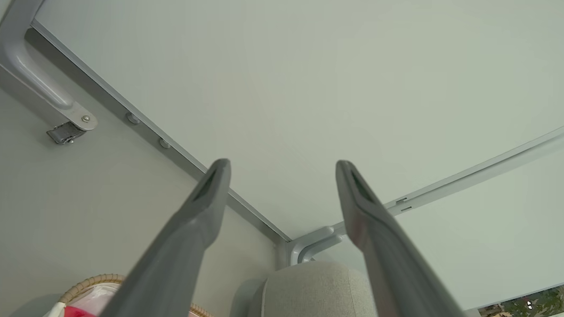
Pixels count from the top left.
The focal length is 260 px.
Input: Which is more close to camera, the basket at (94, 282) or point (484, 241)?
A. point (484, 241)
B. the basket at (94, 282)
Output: B
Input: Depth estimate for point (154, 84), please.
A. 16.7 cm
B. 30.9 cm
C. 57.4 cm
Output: C
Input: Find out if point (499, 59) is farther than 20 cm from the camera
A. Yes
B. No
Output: A
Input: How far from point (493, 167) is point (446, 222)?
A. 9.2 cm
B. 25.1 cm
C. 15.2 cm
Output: B
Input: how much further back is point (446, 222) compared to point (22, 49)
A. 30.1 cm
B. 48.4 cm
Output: B
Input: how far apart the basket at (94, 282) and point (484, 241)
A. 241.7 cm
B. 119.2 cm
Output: B
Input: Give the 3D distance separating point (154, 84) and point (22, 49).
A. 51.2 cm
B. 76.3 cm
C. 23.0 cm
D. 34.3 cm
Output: C
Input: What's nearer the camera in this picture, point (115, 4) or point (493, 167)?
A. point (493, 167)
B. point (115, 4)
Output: B
